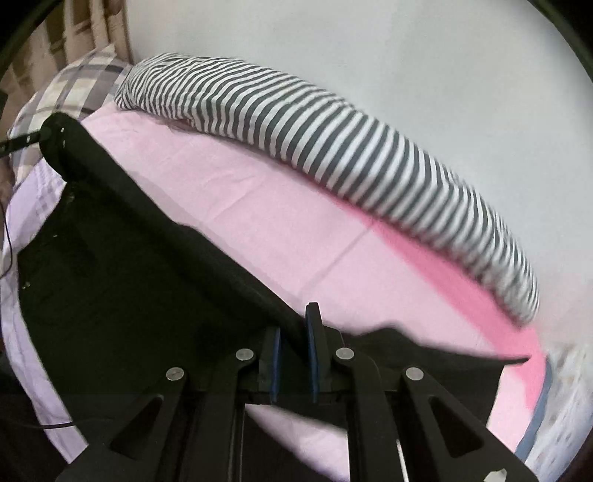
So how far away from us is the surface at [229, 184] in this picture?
Roughly 0.284 m.
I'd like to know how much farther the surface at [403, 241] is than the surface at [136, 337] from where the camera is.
The surface at [403, 241] is farther by 0.129 m.
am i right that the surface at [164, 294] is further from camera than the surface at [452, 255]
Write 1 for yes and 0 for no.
0
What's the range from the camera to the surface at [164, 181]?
0.274 m from the camera.
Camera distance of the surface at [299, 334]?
About 0.126 m.
